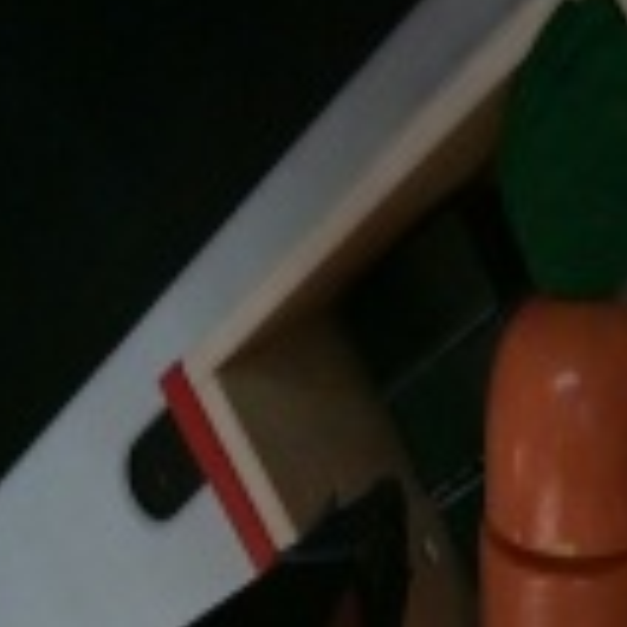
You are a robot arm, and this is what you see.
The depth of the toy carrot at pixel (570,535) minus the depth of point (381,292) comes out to -5.5 centimeters.
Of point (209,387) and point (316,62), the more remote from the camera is point (316,62).
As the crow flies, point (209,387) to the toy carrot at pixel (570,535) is 7.6 centimeters.
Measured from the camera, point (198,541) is 31.1 centimeters away.
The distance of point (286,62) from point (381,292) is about 6.8 centimeters.
